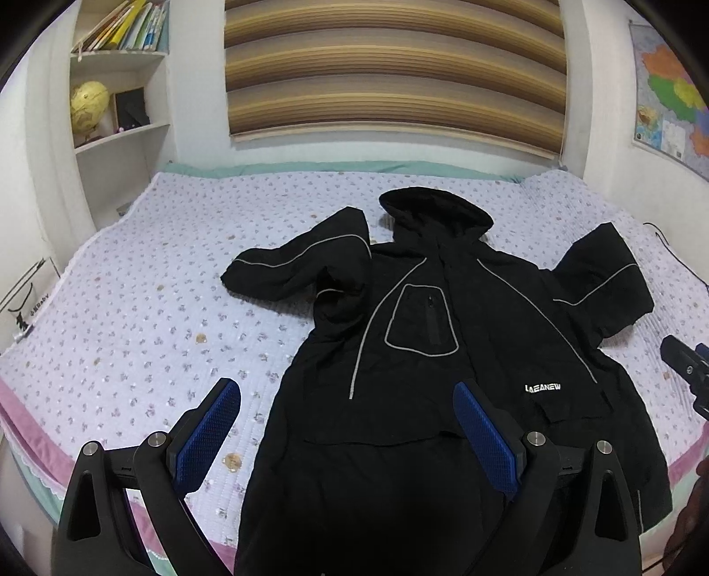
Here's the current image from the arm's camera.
For this image, determine the depth of the point at <142, 162>. (in mm) Roughly is fine. Tell me briefly. 935 mm from the camera.
For this image, determine the depth of the point at <195, 173>. (in mm) Roughly is fine. Tell me briefly. 967 mm from the camera.
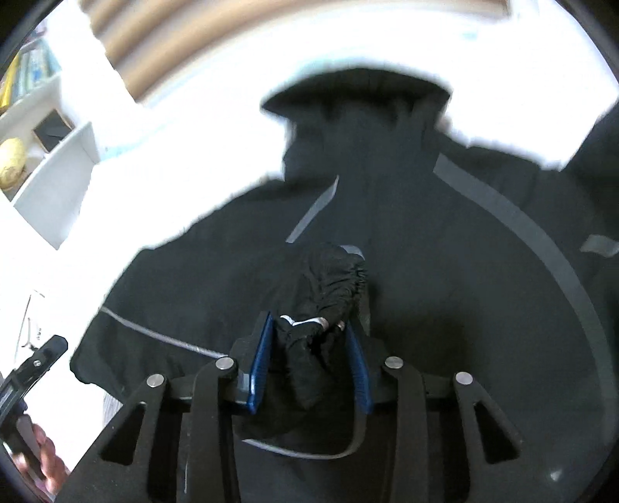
For this image, determine the depth of the point at <414, 295>. (in mm) Roughly is fine. Tell me briefly. 173 mm from the camera.
For this image, determine the depth of the point at <149, 210>. (in mm) Roughly is fine. Tell me briefly. 442 mm from the camera.
